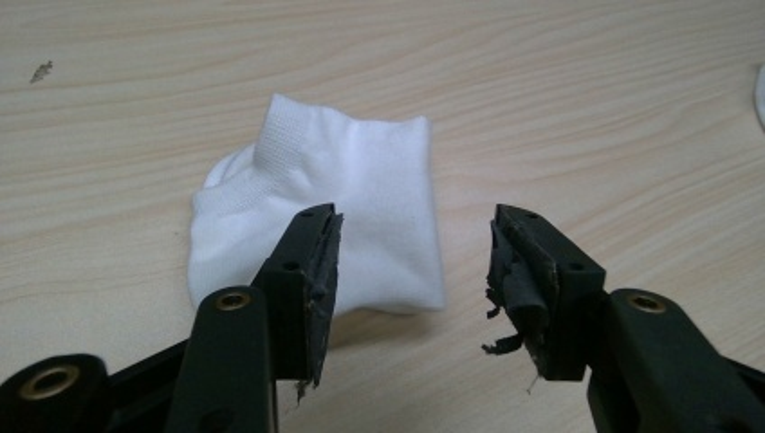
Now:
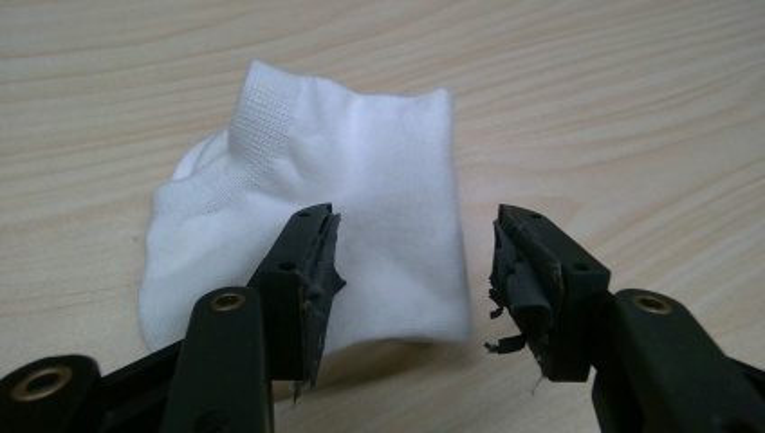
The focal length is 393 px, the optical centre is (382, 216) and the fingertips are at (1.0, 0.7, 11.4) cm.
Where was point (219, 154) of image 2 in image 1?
[244, 166]
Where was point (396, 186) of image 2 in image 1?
[385, 191]
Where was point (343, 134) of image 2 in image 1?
[344, 151]
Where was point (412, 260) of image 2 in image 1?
[397, 247]
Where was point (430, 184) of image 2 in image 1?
[412, 190]
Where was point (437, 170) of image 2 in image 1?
[418, 179]
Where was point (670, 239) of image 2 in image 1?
[606, 236]
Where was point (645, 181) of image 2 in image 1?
[587, 190]
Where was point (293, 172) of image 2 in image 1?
[305, 180]
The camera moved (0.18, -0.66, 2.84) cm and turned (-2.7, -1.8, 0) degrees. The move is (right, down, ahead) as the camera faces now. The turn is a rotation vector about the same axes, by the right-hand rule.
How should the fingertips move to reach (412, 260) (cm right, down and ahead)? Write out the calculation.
Match in image 1: (397, 247)
Lens distortion: small
With the camera's turn undone = (397, 247) rotated by (2.7, 1.8, 0) degrees = (409, 228)
Parallax in y = 228 - 260 = -32 px
Pixels from centre = 228 - 216 = 12 px
Depth = (focal length · move down - pixels from centre · move ahead) / parallax = (393 · (-0.66) - 12 · 2.84) / (-32) = (-259.38 - 34.08) / (-32) = -293.46 / (-32) = 9.2 cm
Right of the camera = (x - centre x) · depth / focal length = (412 - 382) · 9.2 / 393 = 0.7 cm
Down from the camera = (y - centre y) · depth / focal length = (260 - 216) · 9.2 / 393 = 1.0 cm
From the fingertips = (right, down, depth) - fingertips = (0.7, 1.0, 9.2) - (1.0, 0.7, 11.4) = (-0.3, 0.3, -2.2) cm
Between the fingers? yes
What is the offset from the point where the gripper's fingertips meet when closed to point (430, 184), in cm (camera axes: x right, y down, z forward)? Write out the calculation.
Match in image 1: (412, 190)
Lens distortion: small
With the camera's turn undone = (412, 190) rotated by (2.7, 1.8, 0) degrees = (425, 171)
Parallax in y = 171 - 184 = -13 px
Pixels from centre = 171 - 216 = -45 px
Depth = (focal length · move down - pixels from centre · move ahead) / parallax = (393 · (-0.66) - (-45) · 2.84) / (-13) = (-259.38 - (-127.8)) / (-13) = -131.58 / (-13) = 10.1 cm
Right of the camera = (x - centre x) · depth / focal length = (430 - 382) · 10.1 / 393 = 1.2 cm
Down from the camera = (y - centre y) · depth / focal length = (184 - 216) · 10.1 / 393 = -0.8 cm
From the fingertips = (right, down, depth) - fingertips = (1.2, -0.8, 10.1) - (1.0, 0.7, 11.4) = (0.2, -1.5, -1.3) cm
Between the fingers? no
